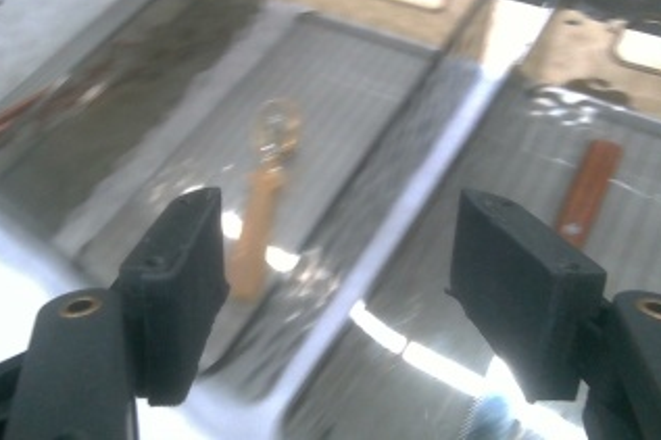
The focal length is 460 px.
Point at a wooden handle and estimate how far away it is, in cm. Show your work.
Pixel: (584, 197)
Opposite edges: (573, 185), (603, 199)
Apparent size = √((603 − 573)² + (199 − 185)²) = 33 px
Physical size ≈ 1.7 cm
Depth = focal length × physical size / apparent size = 460 × 1.7 / 33 = 23.7 cm
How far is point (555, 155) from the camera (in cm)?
26.5
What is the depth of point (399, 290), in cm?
23.6
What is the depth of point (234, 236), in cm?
26.7
